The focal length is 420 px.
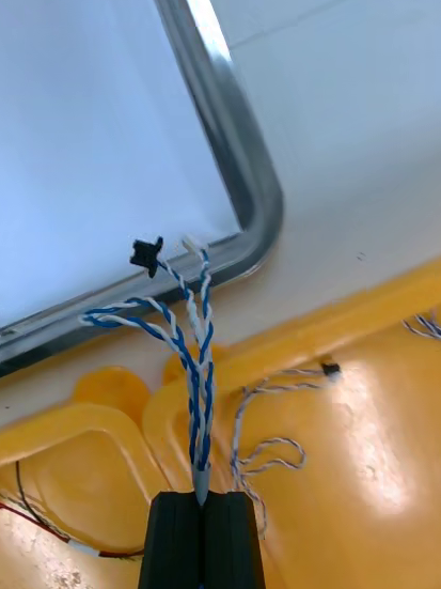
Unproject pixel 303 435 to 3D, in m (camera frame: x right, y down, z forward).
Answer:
(0.057, 0.096, 0.288)

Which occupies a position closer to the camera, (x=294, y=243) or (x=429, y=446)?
(x=294, y=243)

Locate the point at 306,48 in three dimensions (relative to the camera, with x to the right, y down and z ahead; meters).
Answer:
(0.048, -0.137, 0.237)

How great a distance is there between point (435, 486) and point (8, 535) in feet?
1.013

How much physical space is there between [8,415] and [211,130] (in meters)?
0.223

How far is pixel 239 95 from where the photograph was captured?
0.210m

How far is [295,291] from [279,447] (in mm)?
109

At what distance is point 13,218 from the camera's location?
0.799 ft

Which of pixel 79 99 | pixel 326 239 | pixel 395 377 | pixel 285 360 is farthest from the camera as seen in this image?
pixel 395 377

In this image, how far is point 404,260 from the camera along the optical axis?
268 millimetres

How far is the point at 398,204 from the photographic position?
260 millimetres

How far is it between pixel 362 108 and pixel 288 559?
31.4 centimetres

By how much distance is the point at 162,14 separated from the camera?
0.226 m

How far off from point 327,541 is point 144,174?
0.288 metres

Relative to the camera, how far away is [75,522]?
0.292 meters

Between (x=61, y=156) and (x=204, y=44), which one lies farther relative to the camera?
(x=61, y=156)

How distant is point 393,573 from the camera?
32.1 cm

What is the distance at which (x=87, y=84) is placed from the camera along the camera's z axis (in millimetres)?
231

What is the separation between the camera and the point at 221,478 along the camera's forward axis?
0.278m

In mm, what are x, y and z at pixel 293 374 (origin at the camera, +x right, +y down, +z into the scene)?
(47, 52, 275)

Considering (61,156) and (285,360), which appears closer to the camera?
(285,360)

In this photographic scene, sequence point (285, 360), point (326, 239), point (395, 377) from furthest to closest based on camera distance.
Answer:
point (395, 377)
point (326, 239)
point (285, 360)

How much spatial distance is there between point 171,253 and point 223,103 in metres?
0.089
